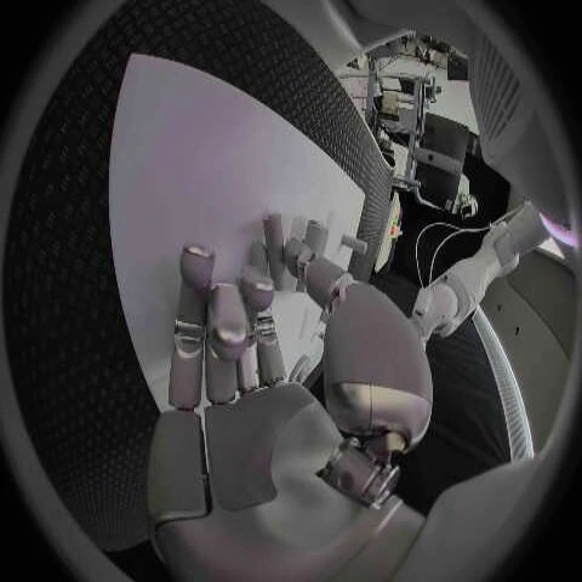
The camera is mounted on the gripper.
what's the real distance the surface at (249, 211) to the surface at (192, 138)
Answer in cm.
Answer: About 5.9 cm apart.
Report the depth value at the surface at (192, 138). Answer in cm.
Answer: Its depth is about 6.9 cm.
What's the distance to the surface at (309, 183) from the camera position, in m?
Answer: Somewhere near 0.159 m.
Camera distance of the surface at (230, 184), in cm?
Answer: Approximately 9.9 cm.
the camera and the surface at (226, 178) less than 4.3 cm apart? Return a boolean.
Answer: False
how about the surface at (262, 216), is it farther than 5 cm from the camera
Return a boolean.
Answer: True
